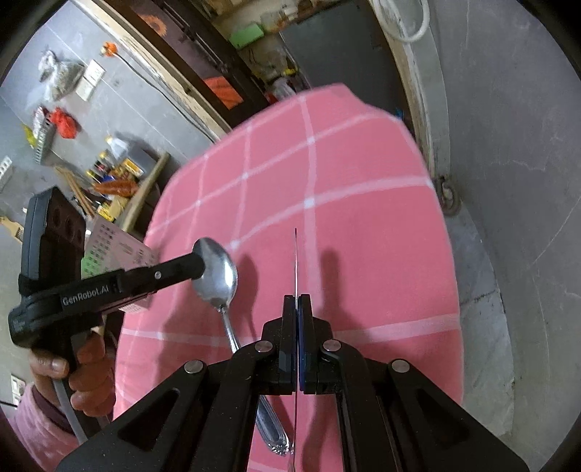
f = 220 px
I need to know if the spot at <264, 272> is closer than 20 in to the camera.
yes

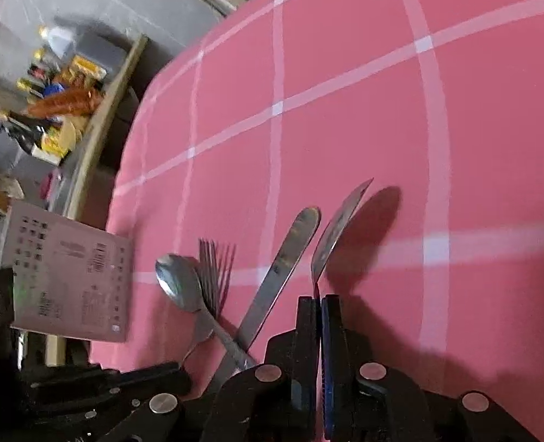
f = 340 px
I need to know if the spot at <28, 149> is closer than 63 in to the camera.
yes

